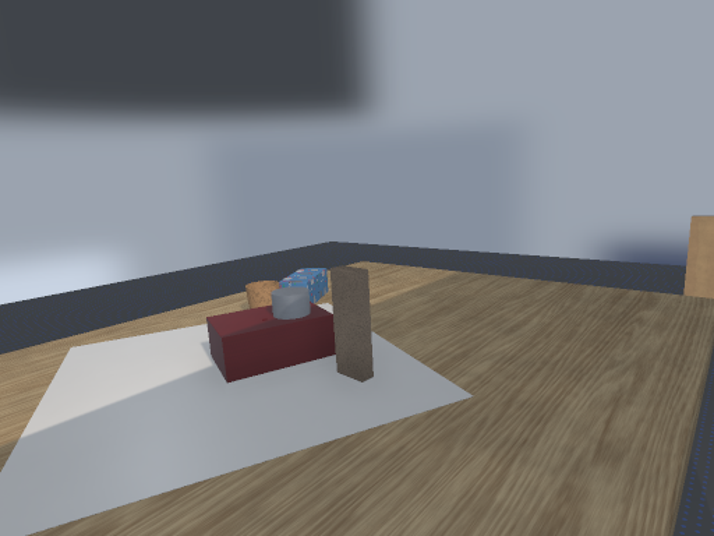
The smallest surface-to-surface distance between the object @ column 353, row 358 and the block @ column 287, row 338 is 4.1 cm.
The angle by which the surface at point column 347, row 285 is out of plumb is 0°.
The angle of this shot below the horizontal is 11°.
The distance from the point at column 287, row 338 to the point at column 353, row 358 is 8.4 cm.
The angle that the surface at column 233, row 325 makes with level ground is 0°.
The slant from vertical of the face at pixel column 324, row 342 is 0°.
